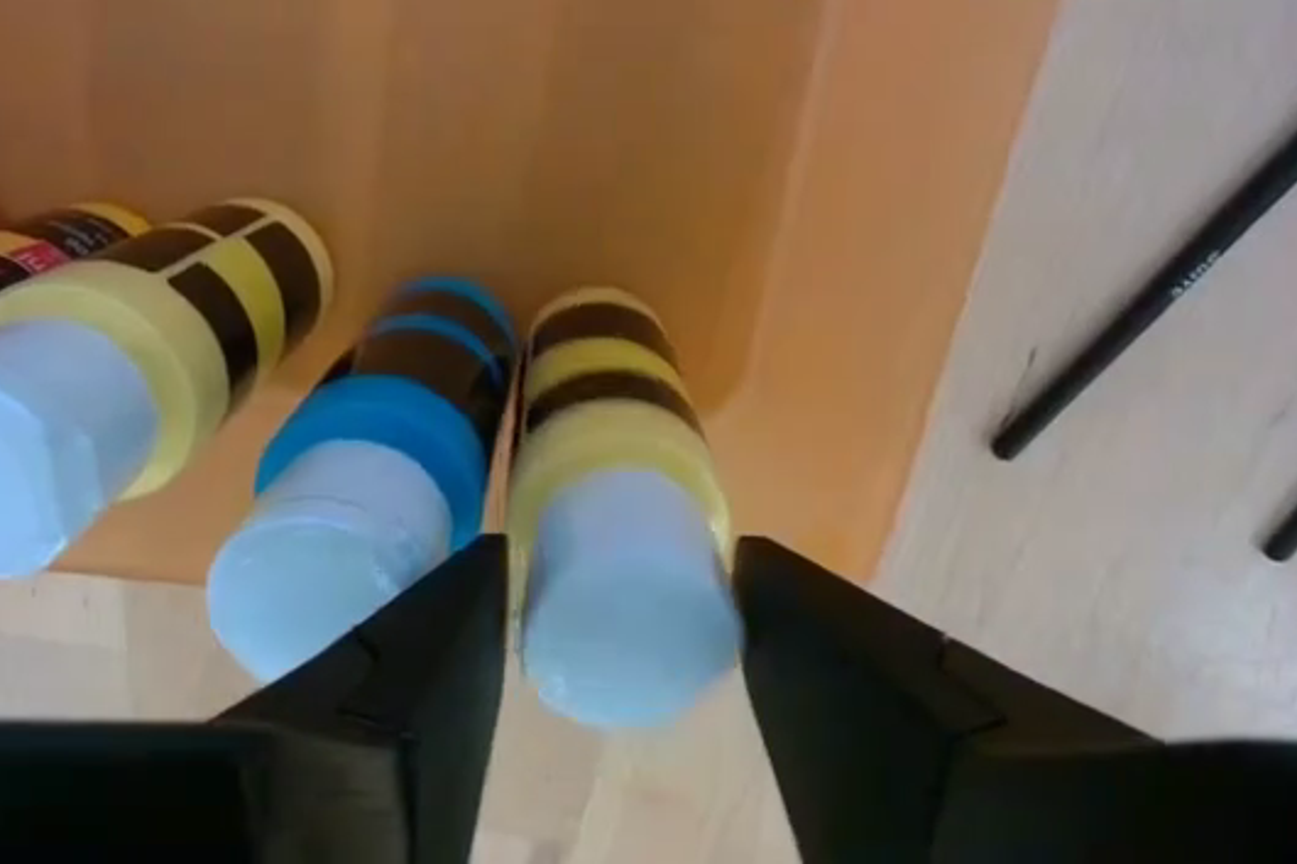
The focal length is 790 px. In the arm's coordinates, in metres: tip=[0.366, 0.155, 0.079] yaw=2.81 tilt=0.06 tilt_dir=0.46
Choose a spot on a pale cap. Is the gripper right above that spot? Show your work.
Pale cap: pixel (613, 549)
Going straight down, the gripper lands at: (619, 569)
Offset right in the image ≈ -0.002 m
Offset up in the image ≈ 0.012 m
Image right, in the arm's axes = (cos(yaw), sin(yaw)) = (cos(2.81), sin(2.81)) = (-0.946, 0.326)
Image up, in the arm's axes = (-sin(yaw), cos(yaw)) = (-0.326, -0.946)
Move = offset right · image right + offset up · image up = -0.002 · (-0.946, 0.326) + 0.012 · (-0.326, -0.946) = (-0.002, -0.012) m
Goal = tip + move = (0.366, 0.155) + (-0.002, -0.012) = (0.364, 0.143) m
Length of the move = √((-0.002)² + (-0.012)²) = 0.012 m
Lined up (within 0.02 m)? 0.012 < 0.02, so yes
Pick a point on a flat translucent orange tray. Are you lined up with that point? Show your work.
Flat translucent orange tray: pixel (490, 130)
Going straight down, the gripper lands at: (619, 569)
Offset right in the image ≈ -0.025 m
Offset up in the image ≈ 0.055 m
Image right, in the arm's axes = (cos(yaw), sin(yaw)) = (cos(2.81), sin(2.81)) = (-0.946, 0.326)
Image up, in the arm's axes = (-sin(yaw), cos(yaw)) = (-0.326, -0.946)
Move = offset right · image right + offset up · image up = -0.025 · (-0.946, 0.326) + 0.055 · (-0.326, -0.946) = (0.006, -0.060) m
Goal = tip + move = (0.366, 0.155) + (0.006, -0.060) = (0.372, 0.095) m
Length of the move = √(0.006² + (-0.060)²) = 0.060 m
Lined up (within 0.02 m)? 0.060 ≥ 0.02, so no
